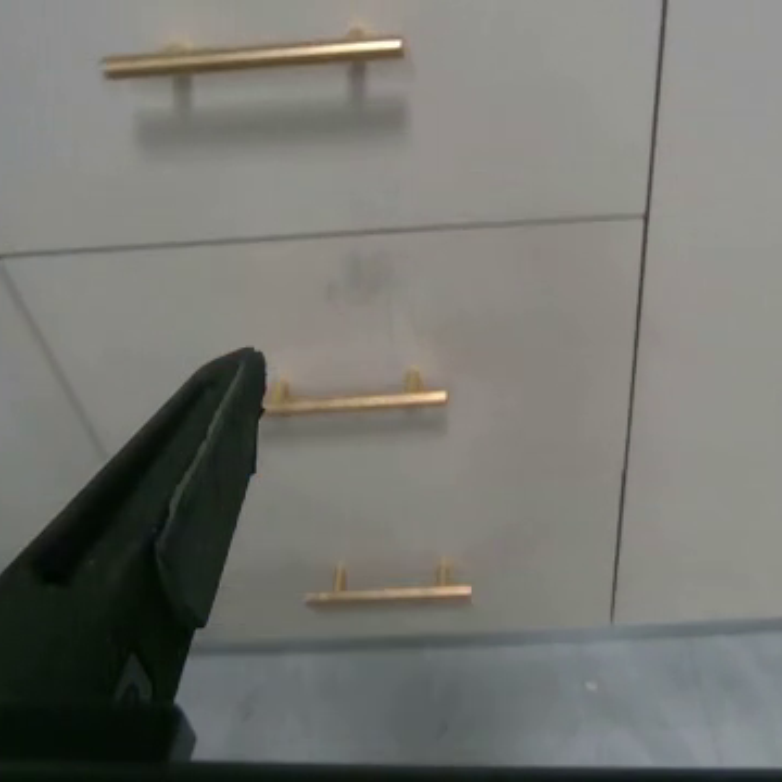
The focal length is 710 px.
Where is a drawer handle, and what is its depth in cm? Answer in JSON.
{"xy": [283, 405], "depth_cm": 53.8}
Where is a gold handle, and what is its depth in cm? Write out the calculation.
Position in the image: (346, 51)
Edge pixels: (102, 66), (403, 44)
Size in the image = √((403 − 102)² + (66 − 44)²) = 302 px
True size ≈ 15.4 cm
Depth = focal length × true size ÷ size in the image = 710 × 15.4 ÷ 302 = 36.2 cm
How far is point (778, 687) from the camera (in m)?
0.75
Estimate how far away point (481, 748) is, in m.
0.73
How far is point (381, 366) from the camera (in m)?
0.54
